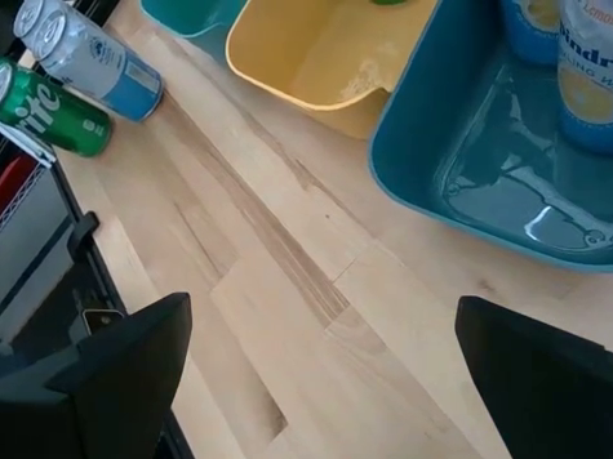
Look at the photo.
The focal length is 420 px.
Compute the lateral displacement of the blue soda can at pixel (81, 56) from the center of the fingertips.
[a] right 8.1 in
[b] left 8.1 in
[b]
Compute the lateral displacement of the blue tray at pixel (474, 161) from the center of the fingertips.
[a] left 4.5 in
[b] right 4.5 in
[b]
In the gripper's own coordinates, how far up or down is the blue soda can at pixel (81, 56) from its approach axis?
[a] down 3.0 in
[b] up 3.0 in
[b]
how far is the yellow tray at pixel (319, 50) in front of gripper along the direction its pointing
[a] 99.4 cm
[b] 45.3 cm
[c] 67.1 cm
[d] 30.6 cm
[d]
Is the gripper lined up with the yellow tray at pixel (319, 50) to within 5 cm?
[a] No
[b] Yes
[a]
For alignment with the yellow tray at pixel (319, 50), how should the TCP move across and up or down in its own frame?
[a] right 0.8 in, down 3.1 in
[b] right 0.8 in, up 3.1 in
[b]
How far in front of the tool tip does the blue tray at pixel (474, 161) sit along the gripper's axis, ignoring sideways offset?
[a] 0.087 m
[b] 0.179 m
[b]
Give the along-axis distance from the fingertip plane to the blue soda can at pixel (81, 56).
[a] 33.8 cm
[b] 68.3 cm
[a]
